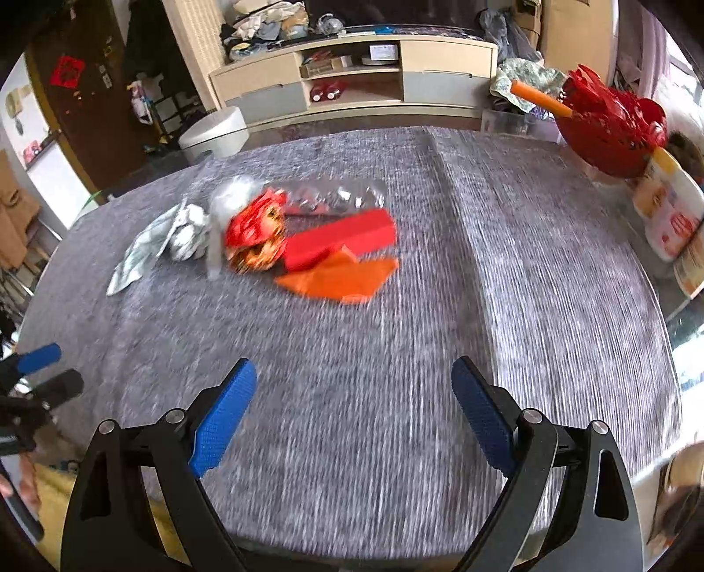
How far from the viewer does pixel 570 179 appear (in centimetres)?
21.7

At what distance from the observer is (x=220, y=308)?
180 mm

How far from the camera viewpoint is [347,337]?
15.7cm

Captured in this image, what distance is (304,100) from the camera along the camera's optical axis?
1139 millimetres

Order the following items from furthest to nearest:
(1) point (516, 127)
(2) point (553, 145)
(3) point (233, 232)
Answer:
(1) point (516, 127) > (2) point (553, 145) > (3) point (233, 232)

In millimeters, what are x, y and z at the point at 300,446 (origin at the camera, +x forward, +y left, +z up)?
(124, 27, -83)

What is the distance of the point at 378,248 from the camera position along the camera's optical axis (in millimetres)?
188

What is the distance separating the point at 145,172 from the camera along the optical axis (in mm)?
404

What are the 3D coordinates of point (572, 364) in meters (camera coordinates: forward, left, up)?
(0.123, -0.138, -0.046)

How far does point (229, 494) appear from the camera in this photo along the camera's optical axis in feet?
0.357

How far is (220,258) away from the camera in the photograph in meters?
0.203

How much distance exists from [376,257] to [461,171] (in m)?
0.135

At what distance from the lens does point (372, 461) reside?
11.6 centimetres

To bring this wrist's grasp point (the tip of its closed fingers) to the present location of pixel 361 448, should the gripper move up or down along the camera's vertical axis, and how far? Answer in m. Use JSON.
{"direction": "down", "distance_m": 0.044}

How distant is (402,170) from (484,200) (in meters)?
0.084

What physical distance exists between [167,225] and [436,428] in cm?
25.1

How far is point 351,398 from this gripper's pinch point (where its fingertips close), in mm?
23

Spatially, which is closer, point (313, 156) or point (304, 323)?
point (304, 323)

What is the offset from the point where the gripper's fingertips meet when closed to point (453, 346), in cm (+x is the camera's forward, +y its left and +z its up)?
(1.4, -5.6, 0.4)

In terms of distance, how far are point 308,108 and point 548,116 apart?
4.036 feet

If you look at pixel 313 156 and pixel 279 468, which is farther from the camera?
pixel 313 156

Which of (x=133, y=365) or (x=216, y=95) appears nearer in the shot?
(x=133, y=365)

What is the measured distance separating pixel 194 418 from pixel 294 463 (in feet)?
0.247

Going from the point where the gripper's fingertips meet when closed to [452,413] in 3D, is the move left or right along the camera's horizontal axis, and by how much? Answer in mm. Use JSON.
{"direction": "right", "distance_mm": 51}

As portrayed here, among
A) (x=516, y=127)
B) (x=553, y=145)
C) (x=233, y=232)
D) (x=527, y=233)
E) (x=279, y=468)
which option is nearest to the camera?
(x=279, y=468)

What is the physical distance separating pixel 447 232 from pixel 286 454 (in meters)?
0.180

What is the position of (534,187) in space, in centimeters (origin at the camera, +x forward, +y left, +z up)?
(21.2, -18.3, 10.3)
